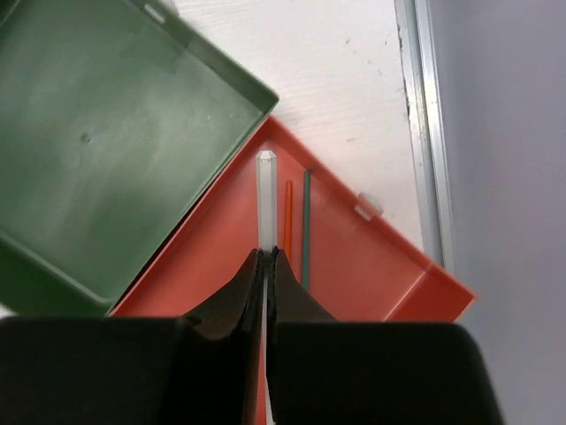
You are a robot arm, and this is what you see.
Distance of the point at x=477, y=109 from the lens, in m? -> 0.278 metres from the camera.
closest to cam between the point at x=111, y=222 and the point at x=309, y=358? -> That would be the point at x=309, y=358.
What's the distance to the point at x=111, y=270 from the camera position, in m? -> Somewhere near 0.262 metres.
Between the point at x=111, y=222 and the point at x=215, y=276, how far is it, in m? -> Looks like 0.087 metres.
